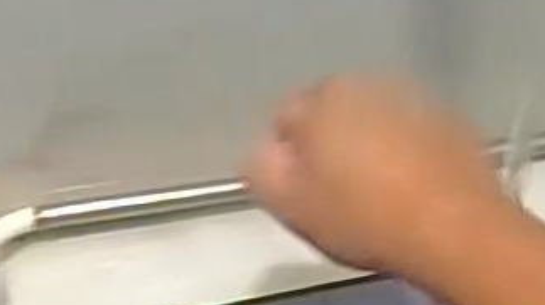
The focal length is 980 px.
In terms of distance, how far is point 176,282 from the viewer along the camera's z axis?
2.213 feet

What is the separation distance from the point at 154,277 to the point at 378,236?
0.309m

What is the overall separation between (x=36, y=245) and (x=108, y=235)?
0.048 meters

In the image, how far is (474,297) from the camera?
1.155 ft

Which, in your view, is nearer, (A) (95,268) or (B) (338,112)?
(B) (338,112)

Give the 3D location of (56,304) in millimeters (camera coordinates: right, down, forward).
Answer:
(-146, 103, 661)

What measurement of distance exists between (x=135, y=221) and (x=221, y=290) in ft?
0.249

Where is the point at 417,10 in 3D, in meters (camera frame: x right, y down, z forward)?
(0.087, -0.085, 0.584)

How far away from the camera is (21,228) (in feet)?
2.066

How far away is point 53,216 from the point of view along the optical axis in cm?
64.2

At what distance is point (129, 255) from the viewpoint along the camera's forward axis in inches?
26.35

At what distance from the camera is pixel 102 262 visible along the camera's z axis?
2.184 feet

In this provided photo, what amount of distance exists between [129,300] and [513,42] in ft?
1.232

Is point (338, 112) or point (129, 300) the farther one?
point (129, 300)

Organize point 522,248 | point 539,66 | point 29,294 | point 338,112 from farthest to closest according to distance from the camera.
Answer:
point 539,66
point 29,294
point 338,112
point 522,248

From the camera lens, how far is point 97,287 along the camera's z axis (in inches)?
26.25

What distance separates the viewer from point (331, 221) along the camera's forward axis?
413 millimetres

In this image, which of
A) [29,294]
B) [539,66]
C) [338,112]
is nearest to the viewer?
[338,112]

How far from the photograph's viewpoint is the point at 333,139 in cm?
41.7

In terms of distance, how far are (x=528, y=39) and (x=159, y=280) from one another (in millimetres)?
357

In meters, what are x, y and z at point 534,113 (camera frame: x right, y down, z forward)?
(0.214, -0.032, 0.800)

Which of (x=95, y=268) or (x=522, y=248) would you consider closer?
(x=522, y=248)

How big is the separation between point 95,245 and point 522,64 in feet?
1.234
